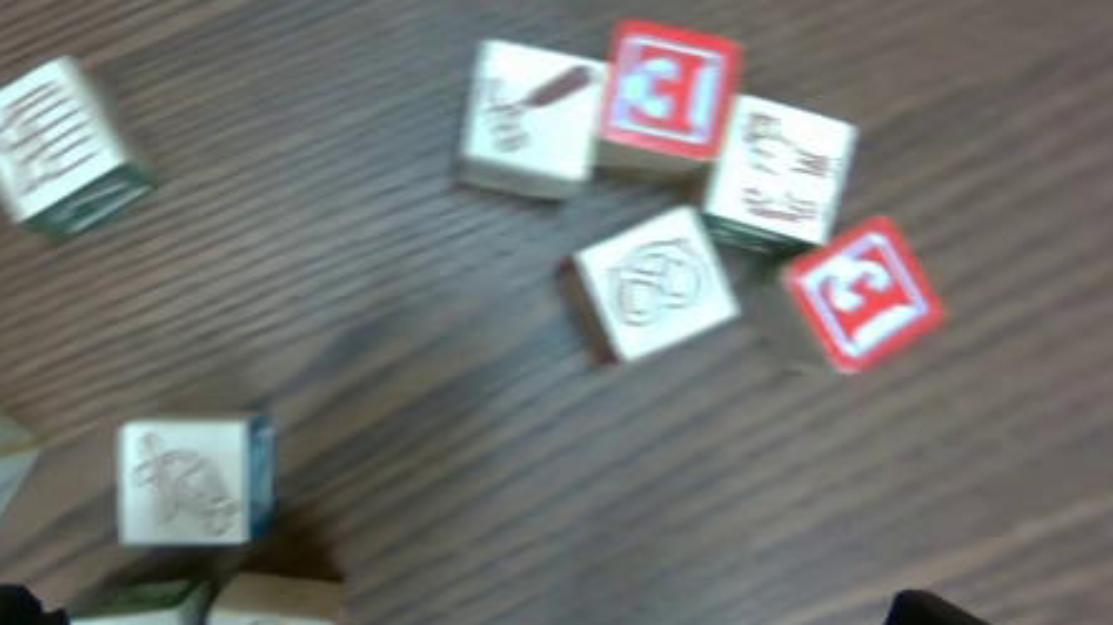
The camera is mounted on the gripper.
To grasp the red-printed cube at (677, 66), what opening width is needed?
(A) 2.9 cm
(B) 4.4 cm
(A)
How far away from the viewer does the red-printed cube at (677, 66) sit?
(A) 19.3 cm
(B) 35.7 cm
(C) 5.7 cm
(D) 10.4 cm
(A)
